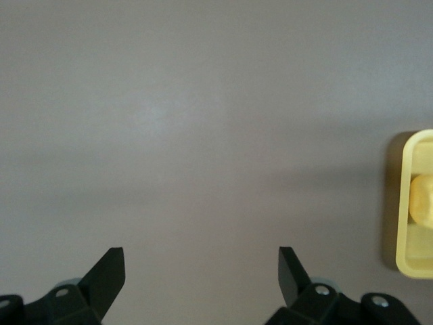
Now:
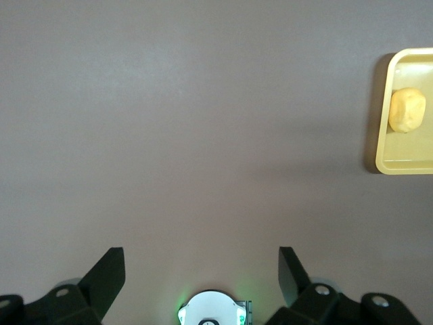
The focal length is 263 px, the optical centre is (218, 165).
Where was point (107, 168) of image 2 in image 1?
[84, 252]
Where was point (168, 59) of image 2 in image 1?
[146, 140]
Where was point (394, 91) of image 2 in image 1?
[414, 175]
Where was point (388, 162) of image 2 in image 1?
[413, 258]
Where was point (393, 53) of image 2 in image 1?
[410, 132]
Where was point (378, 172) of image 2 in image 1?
[398, 270]
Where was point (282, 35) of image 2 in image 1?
[273, 113]
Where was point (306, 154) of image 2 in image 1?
[307, 246]
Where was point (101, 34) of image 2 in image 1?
[78, 114]
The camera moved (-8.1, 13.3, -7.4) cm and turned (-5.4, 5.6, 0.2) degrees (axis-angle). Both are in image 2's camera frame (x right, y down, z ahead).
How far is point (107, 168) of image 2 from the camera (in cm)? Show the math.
Match in image 1: (84, 252)
Lens distortion: small
With the camera's turn undone = (84, 252) rotated by (5.4, -5.6, -0.2) degrees = (54, 230)
Shift in y = 230 - 168 = 62 px
Pixels from centre = 230 - 165 = 65 px
Depth = (focal length * move down - pixels from centre * move ahead) / shift = (263 * 13.3 - 65 * (-7.4)) / 62 = (3497.9 - (-481)) / 62 = 3978.9 / 62 = 64.2 cm
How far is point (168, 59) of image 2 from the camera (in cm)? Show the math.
Match in image 1: (146, 140)
Lens distortion: small
With the camera's turn undone = (146, 140) rotated by (5.4, -5.6, -0.2) degrees = (116, 114)
Shift in y = 114 - 59 = 55 px
Pixels from centre = 114 - 165 = -51 px
Depth = (focal length * move down - pixels from centre * move ahead) / shift = (263 * 13.3 - (-51) * (-7.4)) / 55 = (3497.9 - 377.4) / 55 = 3120.5 / 55 = 56.7 cm
